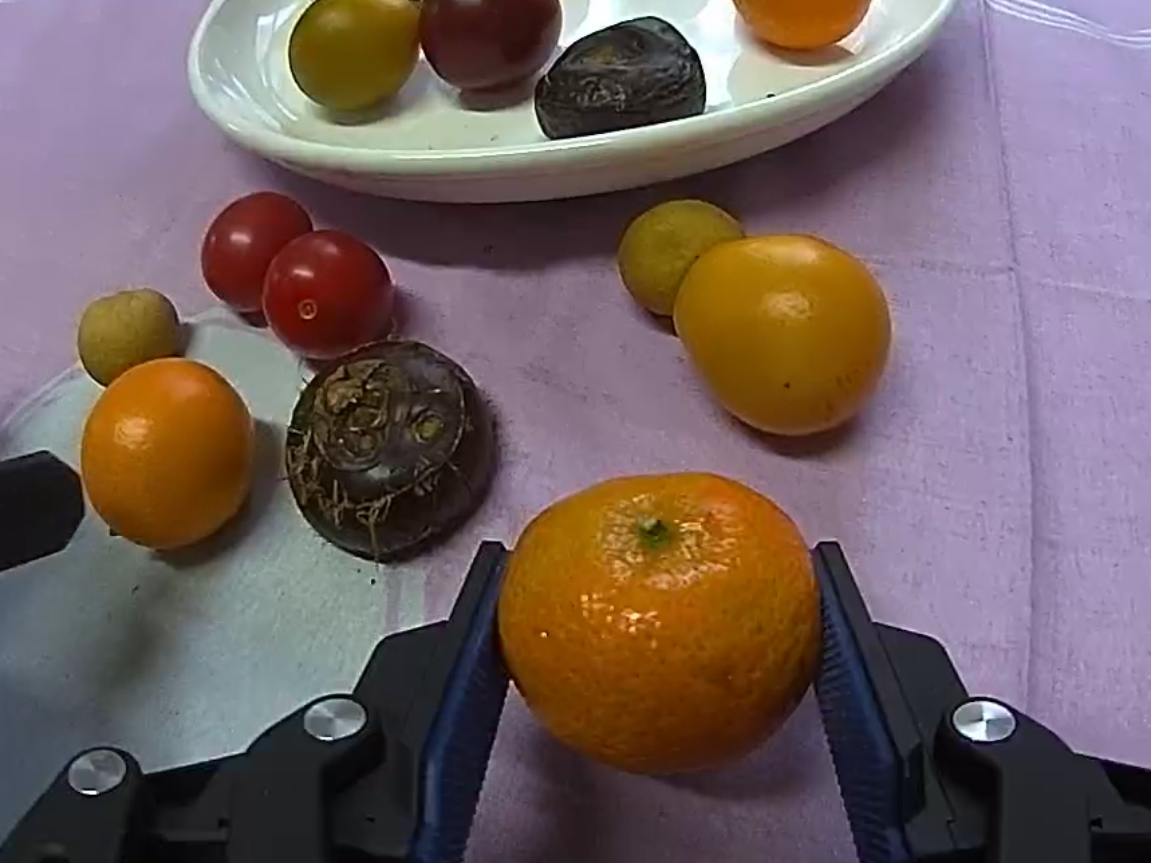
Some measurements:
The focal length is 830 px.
If this photo were turned upside down, which would then appear lower in it: the fruit at pixel (x=780, y=322) or the orange at pixel (x=661, y=613)?

The fruit.

If the camera turned away from the fruit at pixel (x=780, y=322) by mistake, from which edge of the view would the fruit at pixel (x=780, y=322) leave, right or left?

Right.

Suppose the right side of the image were blacked out. Would the fruit at pixel (x=780, y=322) be hidden?

Yes.

